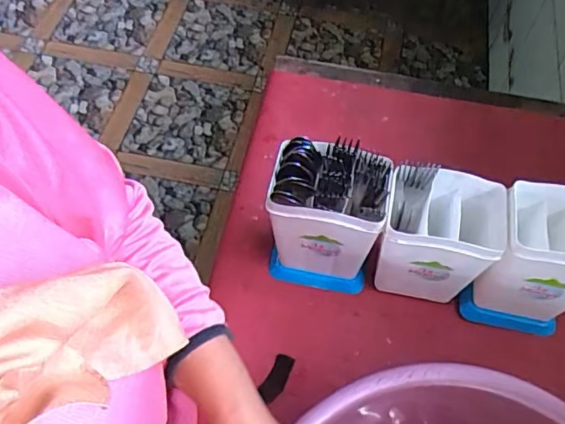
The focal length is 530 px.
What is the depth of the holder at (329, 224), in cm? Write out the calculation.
Edge pixels: (338, 137), (338, 292)
Real size: about 17.6 cm
Size in pixels = 292 - 137 = 155 px
Distance = focal length * real size / size in pixels = 530 * 17.6 / 155 = 60.2 cm
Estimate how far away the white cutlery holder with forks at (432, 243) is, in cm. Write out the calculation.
Edge pixels: (440, 168), (440, 303)
Real size: about 15.5 cm
Size in pixels = 303 - 168 = 135 px
Distance = focal length * real size / size in pixels = 530 * 15.5 / 135 = 60.9 cm
